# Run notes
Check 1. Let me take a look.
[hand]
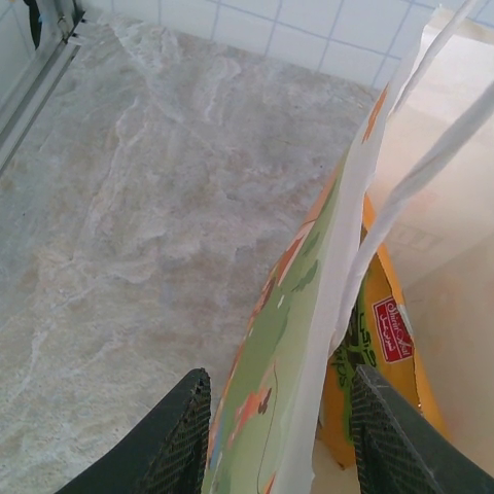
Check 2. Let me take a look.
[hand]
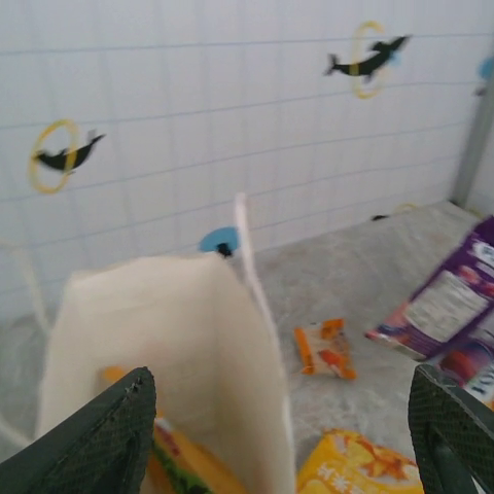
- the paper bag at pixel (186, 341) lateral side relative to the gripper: left
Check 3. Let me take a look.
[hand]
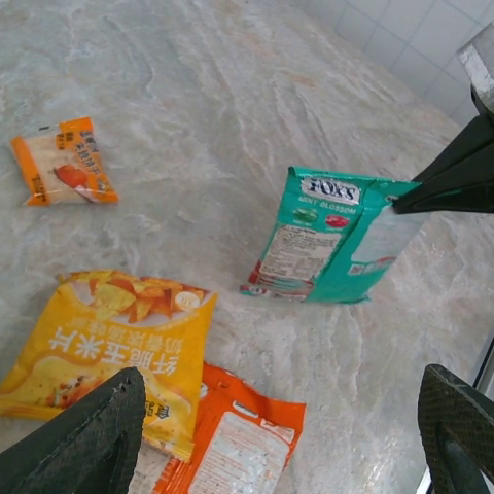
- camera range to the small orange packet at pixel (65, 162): 0.37 meters
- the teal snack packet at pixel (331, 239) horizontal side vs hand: right
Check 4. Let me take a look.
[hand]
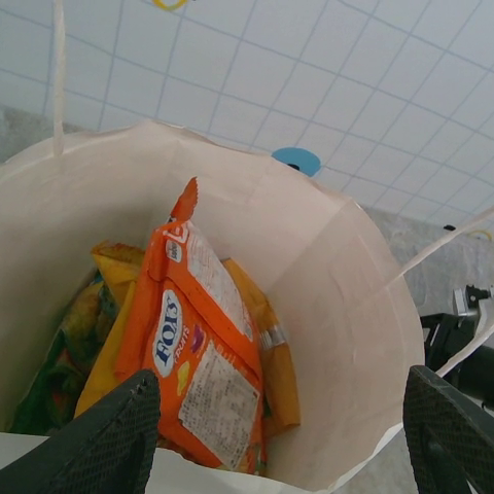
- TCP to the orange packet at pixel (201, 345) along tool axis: 0.10 meters
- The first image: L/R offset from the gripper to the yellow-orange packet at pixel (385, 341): right 0.06 meters
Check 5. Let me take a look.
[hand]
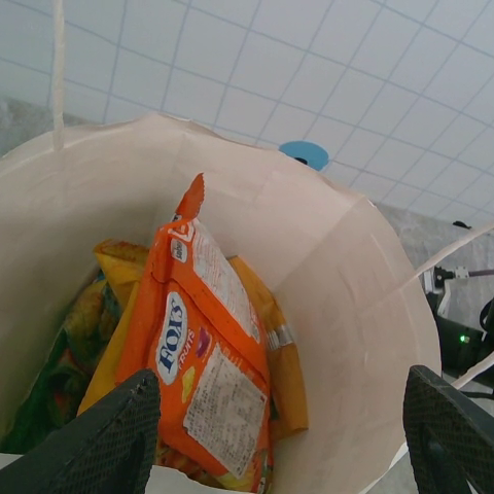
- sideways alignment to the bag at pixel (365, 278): right 0.05 meters
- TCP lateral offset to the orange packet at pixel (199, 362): left 0.04 meters
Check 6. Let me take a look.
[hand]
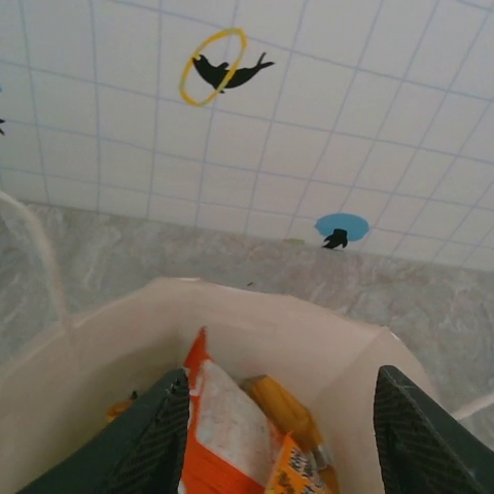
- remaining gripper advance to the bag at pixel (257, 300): 0.13 meters
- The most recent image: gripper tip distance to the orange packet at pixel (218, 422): 0.14 meters
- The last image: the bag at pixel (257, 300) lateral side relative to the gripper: left
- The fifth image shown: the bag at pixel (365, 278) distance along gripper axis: 0.14 meters
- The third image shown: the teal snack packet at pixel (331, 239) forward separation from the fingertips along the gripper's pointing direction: 0.20 meters
